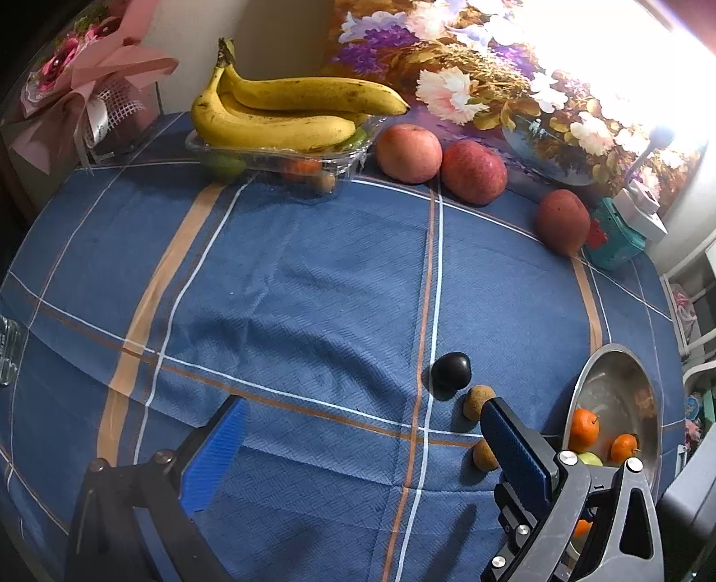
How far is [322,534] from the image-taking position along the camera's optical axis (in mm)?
125

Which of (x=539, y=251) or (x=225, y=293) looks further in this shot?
(x=539, y=251)

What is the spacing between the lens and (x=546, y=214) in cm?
26.6

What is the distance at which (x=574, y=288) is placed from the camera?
25.4 cm

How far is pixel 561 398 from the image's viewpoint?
0.19 metres

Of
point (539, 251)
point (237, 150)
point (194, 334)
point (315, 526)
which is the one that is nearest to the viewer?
point (315, 526)

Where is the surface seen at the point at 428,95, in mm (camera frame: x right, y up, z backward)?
(80, 232, -260)

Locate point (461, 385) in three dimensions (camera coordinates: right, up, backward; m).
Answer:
(0.072, -0.065, -0.176)

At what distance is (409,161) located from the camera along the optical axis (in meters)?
0.26

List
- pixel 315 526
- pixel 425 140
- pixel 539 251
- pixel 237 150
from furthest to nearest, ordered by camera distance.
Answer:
pixel 539 251 > pixel 425 140 > pixel 237 150 > pixel 315 526

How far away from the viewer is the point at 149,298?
18.5 cm

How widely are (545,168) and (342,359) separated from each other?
358 millimetres

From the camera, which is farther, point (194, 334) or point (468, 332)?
point (468, 332)

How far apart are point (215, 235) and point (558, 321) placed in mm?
340

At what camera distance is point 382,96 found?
209mm

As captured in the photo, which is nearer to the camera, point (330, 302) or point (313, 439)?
point (313, 439)

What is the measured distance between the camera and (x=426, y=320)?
0.21 meters

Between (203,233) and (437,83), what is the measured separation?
29.8 centimetres

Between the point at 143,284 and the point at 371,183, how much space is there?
0.796ft

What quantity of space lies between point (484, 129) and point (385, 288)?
24.8cm

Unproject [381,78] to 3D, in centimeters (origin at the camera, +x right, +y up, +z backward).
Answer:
(2.5, 24.9, -25.3)

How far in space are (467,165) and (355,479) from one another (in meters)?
0.30

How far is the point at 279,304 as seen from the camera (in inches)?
7.72
